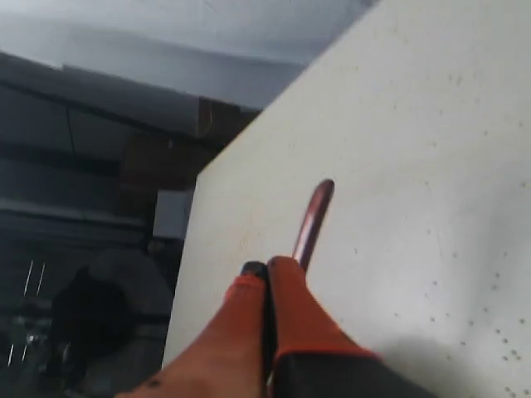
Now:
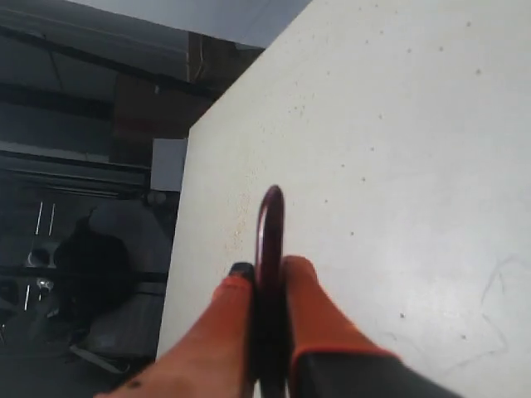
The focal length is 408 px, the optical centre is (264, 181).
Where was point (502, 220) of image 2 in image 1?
[408, 182]
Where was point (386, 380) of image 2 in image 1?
on the gripper
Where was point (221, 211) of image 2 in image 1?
[228, 234]
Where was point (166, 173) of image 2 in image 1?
[167, 223]
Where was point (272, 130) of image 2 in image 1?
[272, 160]
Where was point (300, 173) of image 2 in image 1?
[294, 186]
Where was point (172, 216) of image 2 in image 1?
[170, 267]
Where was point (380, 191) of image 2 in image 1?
[346, 184]
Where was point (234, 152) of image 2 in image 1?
[239, 184]
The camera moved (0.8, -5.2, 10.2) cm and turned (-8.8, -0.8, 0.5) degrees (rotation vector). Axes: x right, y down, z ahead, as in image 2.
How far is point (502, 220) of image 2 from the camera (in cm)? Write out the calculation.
In image 1: (408, 182)
Lens distortion: small
Corrected for the turn = (408, 182) rotated by (8.8, 0.8, -0.5) degrees = (416, 117)
Shift in y = 117 - 220 = -103 px
Pixels from centre = 117 - 181 = -64 px
Depth = (focal length * move down - pixels from centre * move ahead) / shift = (408 * (-5.2) - (-64) * 10.2) / (-103) = (-2121.6 - (-652.8)) / (-103) = -1468.8 / (-103) = 14.3 cm
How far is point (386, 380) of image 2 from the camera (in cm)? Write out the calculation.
In image 1: it moves with the camera, so can't triangulate
Depth ≈ 6.2 cm
